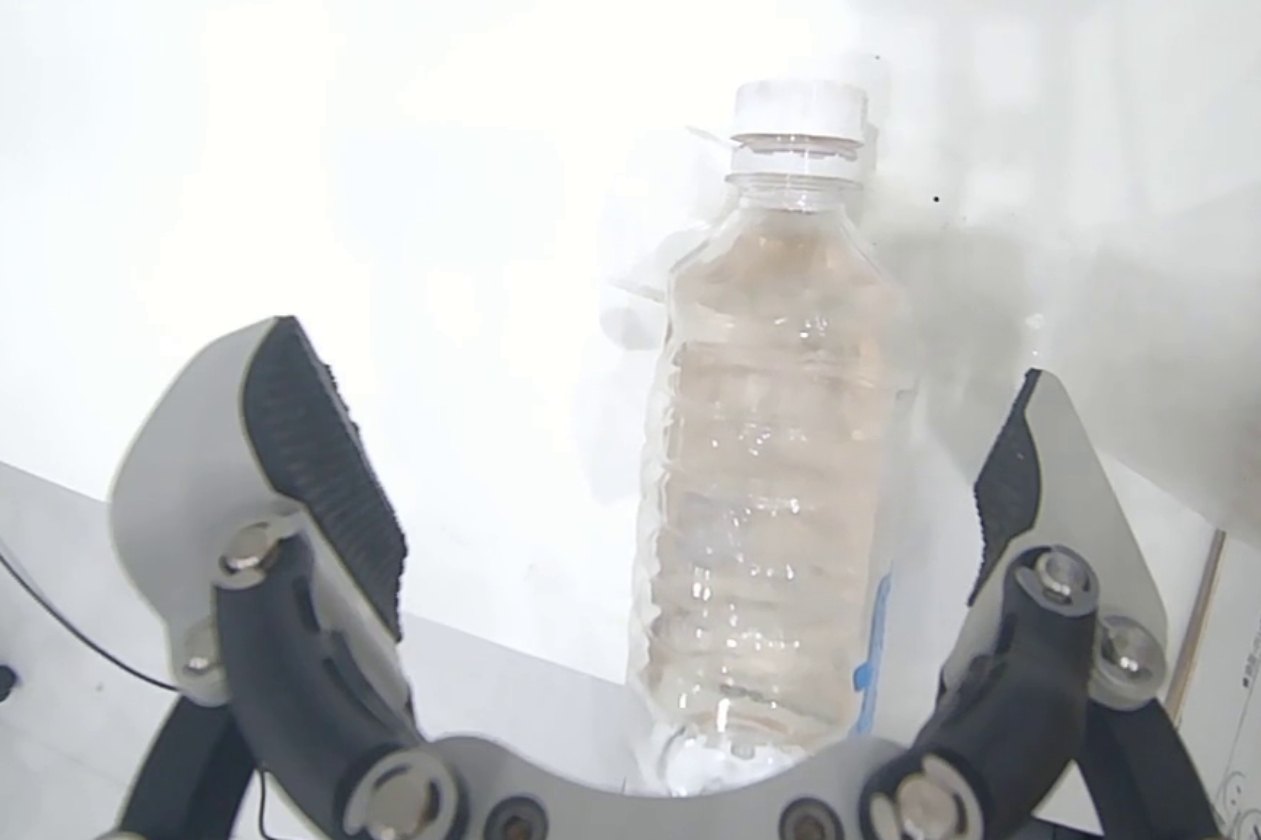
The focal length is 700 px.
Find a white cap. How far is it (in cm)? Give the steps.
Location: (802, 109)
Edge pixels: (734, 107), (865, 113)
Size in pixels = sqrt((865 - 734)**2 + (113 - 107)**2) = 131 px
Actual size ~ 2.9 cm
Distance from the camera = focal length * actual size / size in pixels = 700 * 2.9 / 131 = 15.5 cm
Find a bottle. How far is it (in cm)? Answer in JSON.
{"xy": [783, 381], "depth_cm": 15.2}
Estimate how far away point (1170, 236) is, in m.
0.177
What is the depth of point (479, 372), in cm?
21.9
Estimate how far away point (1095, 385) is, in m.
0.187
